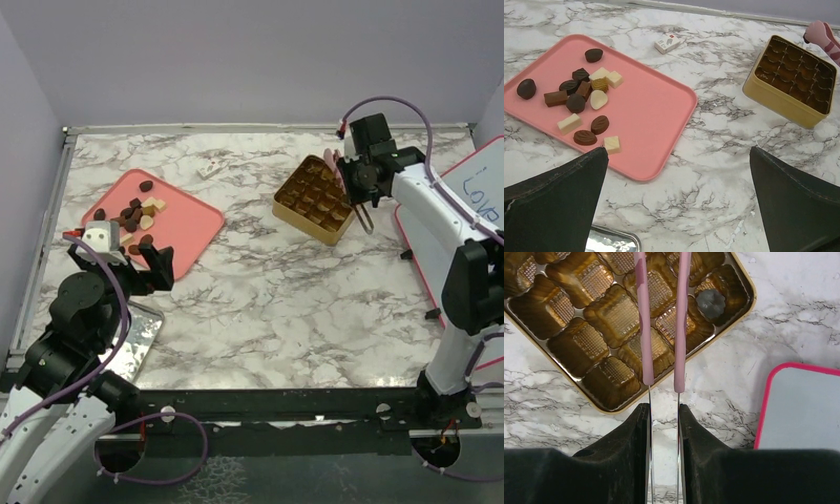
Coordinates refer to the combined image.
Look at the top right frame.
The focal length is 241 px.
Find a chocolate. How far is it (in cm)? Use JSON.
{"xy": [575, 103], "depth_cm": 40.8}
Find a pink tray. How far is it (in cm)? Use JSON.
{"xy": [657, 108], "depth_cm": 46.5}
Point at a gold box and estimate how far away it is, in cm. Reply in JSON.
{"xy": [784, 105], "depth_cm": 51.1}
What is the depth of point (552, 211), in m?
0.088
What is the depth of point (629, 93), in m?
0.468
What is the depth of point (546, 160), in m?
0.371
